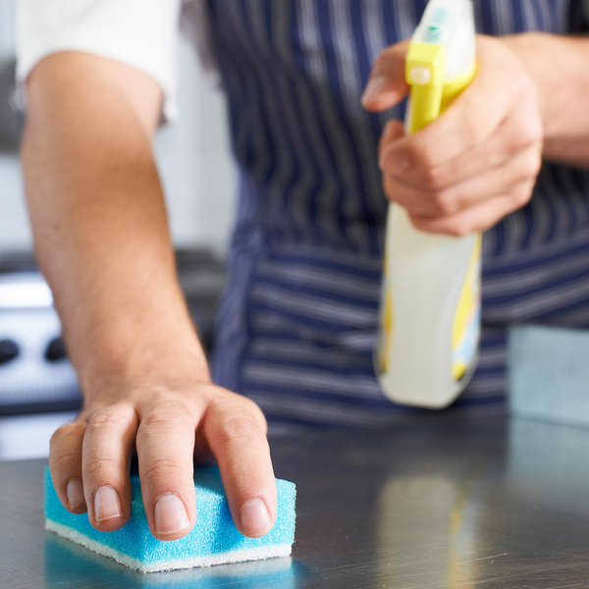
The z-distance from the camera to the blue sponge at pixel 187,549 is 57.1 centimetres.
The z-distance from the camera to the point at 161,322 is 68.7 centimetres.
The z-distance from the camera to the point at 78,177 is 75.3 centimetres.
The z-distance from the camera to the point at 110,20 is 80.7 centimetres.
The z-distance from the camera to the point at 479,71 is 69.5 centimetres.
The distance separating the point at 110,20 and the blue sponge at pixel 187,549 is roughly 37.5 centimetres.
